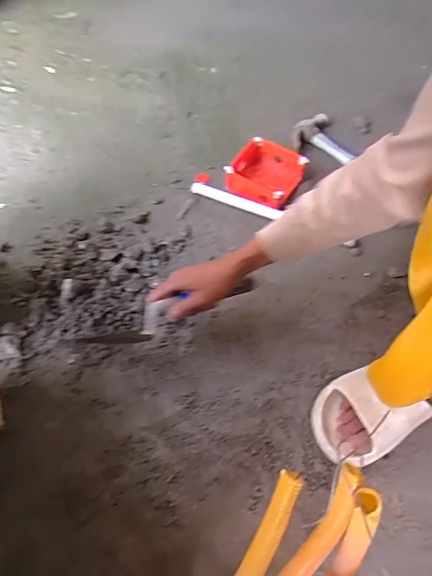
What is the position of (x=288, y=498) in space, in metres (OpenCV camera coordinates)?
(0.061, 0.177, 0.356)

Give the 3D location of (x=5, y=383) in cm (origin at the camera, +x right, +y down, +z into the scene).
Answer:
(-32.4, 14.7, 65.2)

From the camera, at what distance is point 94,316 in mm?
684

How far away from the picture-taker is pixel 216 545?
542 mm

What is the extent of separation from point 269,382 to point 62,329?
344 mm

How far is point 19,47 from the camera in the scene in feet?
3.81

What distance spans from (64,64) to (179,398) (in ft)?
3.15

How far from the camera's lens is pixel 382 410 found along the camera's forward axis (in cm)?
56.0

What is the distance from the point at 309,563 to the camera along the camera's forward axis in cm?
36.4

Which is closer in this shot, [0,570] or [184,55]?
[0,570]

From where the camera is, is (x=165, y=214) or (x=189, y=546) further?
(x=165, y=214)

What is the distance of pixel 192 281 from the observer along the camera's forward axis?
1.974 feet

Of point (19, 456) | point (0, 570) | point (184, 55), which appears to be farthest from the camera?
point (184, 55)

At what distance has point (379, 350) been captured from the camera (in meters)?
0.69

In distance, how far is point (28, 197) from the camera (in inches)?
33.78

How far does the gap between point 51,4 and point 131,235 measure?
2.900ft

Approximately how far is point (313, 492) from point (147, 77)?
3.123ft

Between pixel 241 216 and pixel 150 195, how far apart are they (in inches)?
7.50

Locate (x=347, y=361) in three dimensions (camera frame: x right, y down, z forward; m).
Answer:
(0.211, 0.119, 0.682)

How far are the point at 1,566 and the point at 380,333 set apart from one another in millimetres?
623

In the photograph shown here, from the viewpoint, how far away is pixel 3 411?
2.035 ft

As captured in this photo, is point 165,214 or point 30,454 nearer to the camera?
point 30,454

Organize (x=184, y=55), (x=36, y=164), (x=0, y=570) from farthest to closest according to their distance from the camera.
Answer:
(x=184, y=55) > (x=36, y=164) > (x=0, y=570)
